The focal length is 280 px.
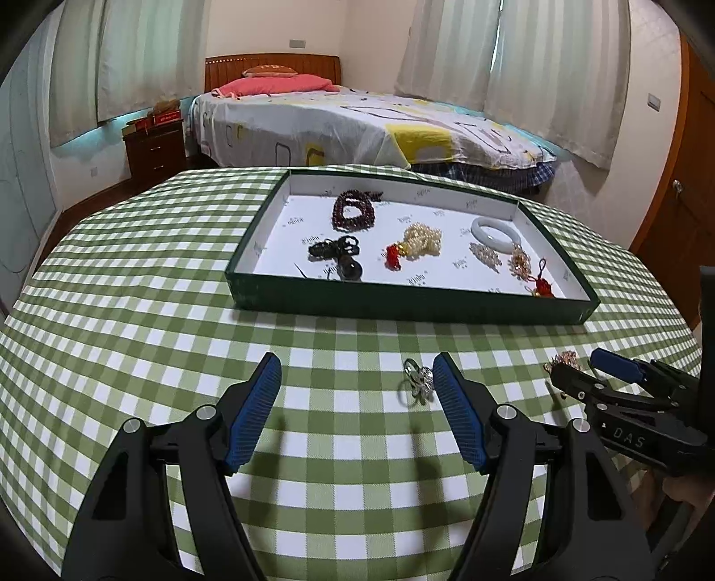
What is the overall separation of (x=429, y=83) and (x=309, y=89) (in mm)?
889

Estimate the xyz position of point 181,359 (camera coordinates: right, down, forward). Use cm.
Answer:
(-11.8, 4.8, 15.3)

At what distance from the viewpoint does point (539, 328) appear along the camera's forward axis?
0.21m

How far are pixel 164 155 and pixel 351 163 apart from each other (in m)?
1.72

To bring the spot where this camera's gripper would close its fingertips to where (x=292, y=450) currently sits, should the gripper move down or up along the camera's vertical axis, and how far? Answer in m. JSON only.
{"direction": "down", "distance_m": 0.051}

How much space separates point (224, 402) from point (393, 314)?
0.14 meters

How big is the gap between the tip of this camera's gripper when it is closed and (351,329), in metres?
0.06

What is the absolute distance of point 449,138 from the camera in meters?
0.57

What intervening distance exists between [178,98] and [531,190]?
2.62m

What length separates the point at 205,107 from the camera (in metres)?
1.29

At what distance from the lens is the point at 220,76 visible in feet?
4.96

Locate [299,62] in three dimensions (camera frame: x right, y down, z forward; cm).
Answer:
(-55.1, -209.8, 187.7)

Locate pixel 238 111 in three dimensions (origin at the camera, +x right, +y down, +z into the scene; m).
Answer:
(-0.520, -0.769, 0.936)

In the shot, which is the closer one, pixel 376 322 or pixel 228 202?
pixel 376 322

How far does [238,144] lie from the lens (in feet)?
3.27

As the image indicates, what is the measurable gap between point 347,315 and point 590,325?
0.26 metres

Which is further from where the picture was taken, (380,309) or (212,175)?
(212,175)

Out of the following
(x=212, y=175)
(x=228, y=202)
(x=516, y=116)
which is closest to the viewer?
(x=228, y=202)

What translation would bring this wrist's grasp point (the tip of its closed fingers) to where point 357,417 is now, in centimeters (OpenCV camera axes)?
(0.0, 3.8, 1.3)

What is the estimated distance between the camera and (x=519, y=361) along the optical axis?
17.9cm

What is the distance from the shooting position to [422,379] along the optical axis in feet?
0.53

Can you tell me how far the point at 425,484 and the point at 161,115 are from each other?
86.95 inches

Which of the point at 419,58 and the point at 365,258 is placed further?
the point at 419,58

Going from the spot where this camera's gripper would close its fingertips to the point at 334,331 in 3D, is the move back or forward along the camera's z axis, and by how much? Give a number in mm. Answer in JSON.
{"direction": "forward", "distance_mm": 57}

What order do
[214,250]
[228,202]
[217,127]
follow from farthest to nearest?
[217,127] → [228,202] → [214,250]

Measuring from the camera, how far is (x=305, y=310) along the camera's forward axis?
19.3 centimetres

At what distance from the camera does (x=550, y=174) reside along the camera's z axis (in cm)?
113.5
